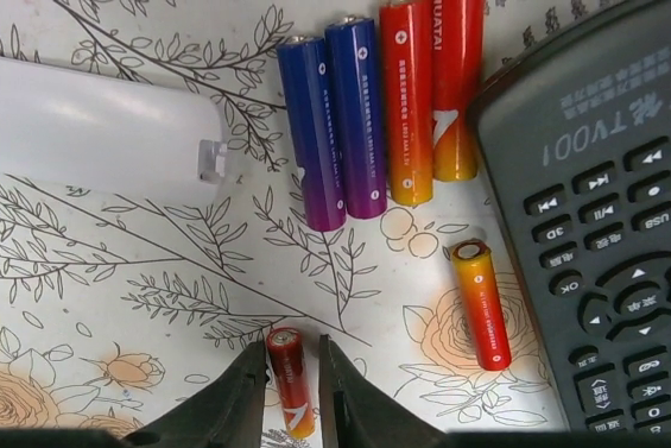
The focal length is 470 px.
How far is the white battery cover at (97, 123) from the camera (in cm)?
11.8
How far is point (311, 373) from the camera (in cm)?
15.6
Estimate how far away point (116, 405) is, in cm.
16.7
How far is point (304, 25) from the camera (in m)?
0.098
